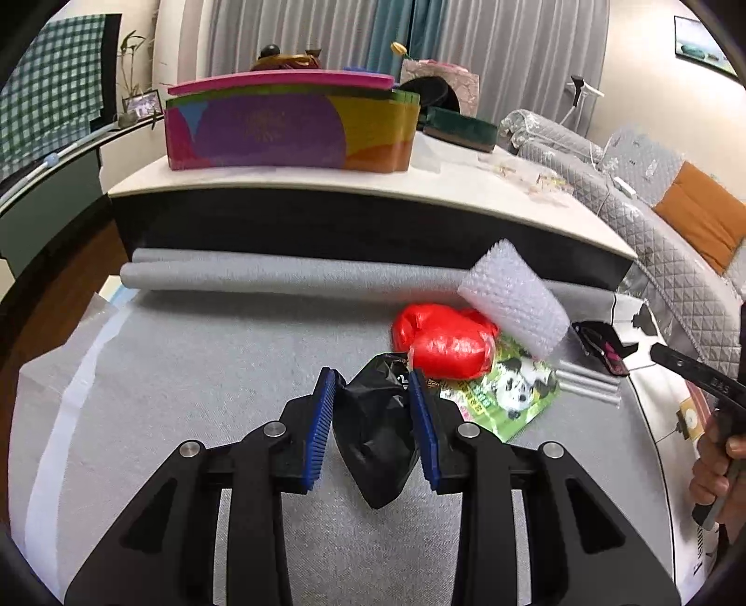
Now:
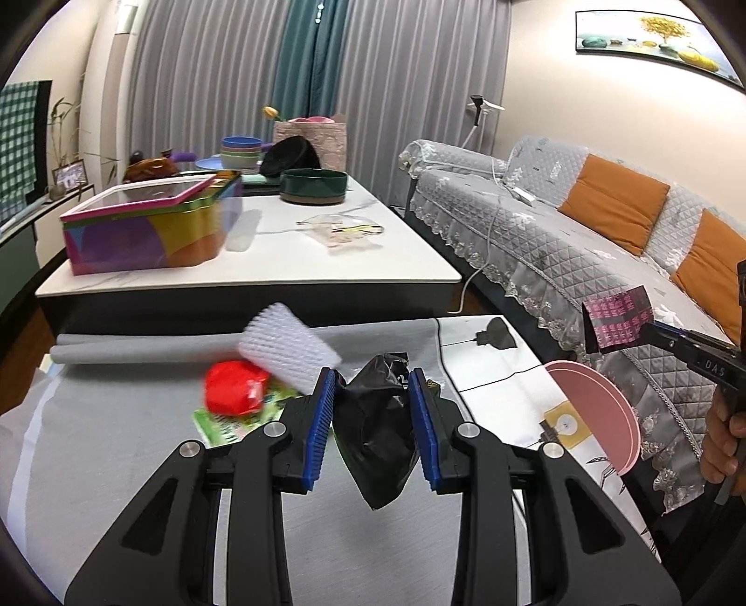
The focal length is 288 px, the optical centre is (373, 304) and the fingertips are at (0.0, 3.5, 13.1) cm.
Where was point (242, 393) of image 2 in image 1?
[475, 349]
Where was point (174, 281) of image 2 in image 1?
[361, 184]
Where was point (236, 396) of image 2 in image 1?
[467, 352]
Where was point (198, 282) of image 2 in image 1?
[401, 192]
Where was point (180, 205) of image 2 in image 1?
[385, 89]
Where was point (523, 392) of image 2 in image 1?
[665, 380]
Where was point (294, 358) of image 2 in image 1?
[536, 310]
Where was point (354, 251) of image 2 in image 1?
[547, 203]
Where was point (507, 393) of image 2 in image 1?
[655, 379]
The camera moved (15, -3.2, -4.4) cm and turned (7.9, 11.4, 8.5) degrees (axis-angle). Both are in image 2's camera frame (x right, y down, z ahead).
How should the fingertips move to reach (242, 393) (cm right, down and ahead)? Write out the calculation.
Match in image 1: (475, 349)
Lens distortion: too large to triangulate
Depth: about 22.7 cm
Right of the camera: about -11.6 cm
Down from the camera: about 7.9 cm
Offset = (right, down, depth) - fingertips = (-11.6, 7.9, 22.7) - (0.0, 3.5, 13.1) = (-11.6, 4.4, 9.6) cm
Between the fingers? no
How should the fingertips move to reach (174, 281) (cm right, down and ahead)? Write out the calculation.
Match in image 1: (361, 184)
Lens distortion: too large to triangulate
Depth: about 24.9 cm
Right of the camera: about -21.0 cm
Down from the camera: about -2.4 cm
Offset = (right, down, depth) - fingertips = (-21.0, -2.4, 24.9) - (0.0, 3.5, 13.1) = (-21.0, -5.9, 11.8) cm
Between the fingers? no
